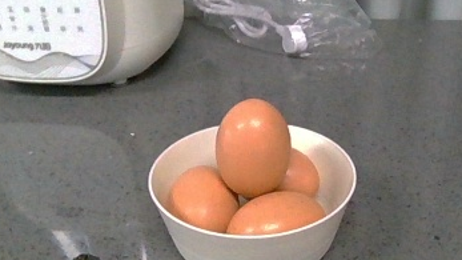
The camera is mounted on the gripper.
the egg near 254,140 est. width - 1.6 inches.
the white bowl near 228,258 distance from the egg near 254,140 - 2.5 inches.
